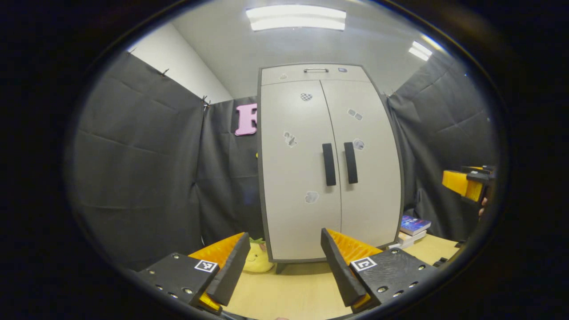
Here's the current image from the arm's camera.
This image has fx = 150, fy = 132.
How far from the camera would you say the shoe cabinet at 329,164 is? -> 0.445 meters
What is the depth value of the spot at pixel 261,78? -> 0.595 meters
Need the farther of the spot at pixel 239,226 and the spot at pixel 316,56 from the camera. -> The spot at pixel 316,56
In the actual world, the spot at pixel 261,78 is how far from the shoe cabinet at 329,164? -> 0.576 meters
